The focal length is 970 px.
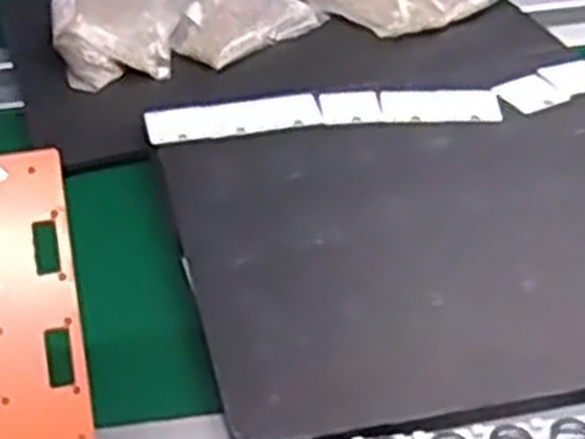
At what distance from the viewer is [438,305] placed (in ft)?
2.05

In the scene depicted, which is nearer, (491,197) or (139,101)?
(491,197)

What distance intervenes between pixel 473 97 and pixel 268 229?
236 millimetres

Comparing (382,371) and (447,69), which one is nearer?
(382,371)

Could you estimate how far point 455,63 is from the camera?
0.91 metres

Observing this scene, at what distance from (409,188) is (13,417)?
37.0cm

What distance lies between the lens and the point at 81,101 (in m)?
0.85

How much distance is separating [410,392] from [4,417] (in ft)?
0.78

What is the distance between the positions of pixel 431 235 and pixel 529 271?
0.229 ft

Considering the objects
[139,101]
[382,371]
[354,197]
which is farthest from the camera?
[139,101]

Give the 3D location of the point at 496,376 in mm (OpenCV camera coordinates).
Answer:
(119, 93, 580)

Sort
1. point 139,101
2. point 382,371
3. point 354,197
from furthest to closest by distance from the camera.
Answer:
point 139,101 > point 354,197 > point 382,371

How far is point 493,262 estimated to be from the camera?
2.177ft

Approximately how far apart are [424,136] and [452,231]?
0.396 feet

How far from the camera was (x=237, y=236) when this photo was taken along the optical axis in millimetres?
677

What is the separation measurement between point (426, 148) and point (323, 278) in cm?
17.8

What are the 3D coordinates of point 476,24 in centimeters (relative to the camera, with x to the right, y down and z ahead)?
(17.3, -18.5, 95.4)

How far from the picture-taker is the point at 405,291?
635 millimetres

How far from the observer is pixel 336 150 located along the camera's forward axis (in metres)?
0.77

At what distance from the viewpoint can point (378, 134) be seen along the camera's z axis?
0.79 metres

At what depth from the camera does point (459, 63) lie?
90.7cm

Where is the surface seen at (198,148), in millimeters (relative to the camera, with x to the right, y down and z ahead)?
(-75, -55, 765)
